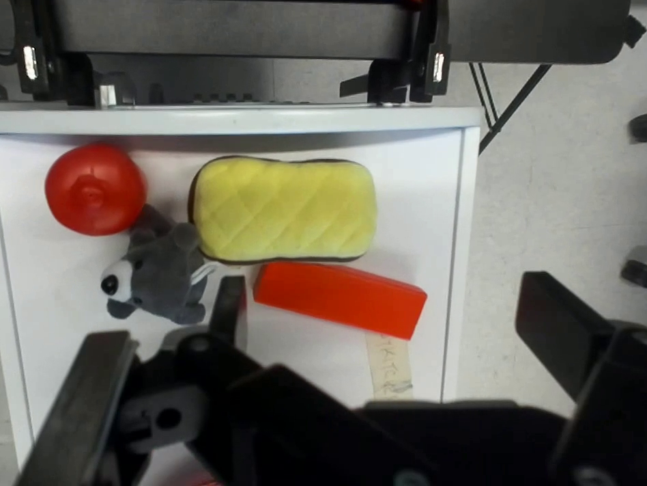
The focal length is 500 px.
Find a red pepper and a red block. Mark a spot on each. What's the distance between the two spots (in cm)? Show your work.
Red pepper: pixel (96, 188), depth ≈ 20.6 cm
Red block: pixel (339, 298), depth ≈ 26.9 cm
Difference in the image plane ≈ 11.8 cm
Depth difference = 26.9 - 20.6 = 6.3 cm
Total distance = sqrt(difference in the image plane^2 + depth difference^2) = sqrt(11.8^2 + 6.3^2) = 13.4 cm
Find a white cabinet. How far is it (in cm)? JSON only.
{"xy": [35, 313], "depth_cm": 26.0}
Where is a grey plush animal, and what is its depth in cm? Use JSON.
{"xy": [159, 277], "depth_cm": 21.5}
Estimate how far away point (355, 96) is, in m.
0.526
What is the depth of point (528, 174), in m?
1.204
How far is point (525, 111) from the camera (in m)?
1.166
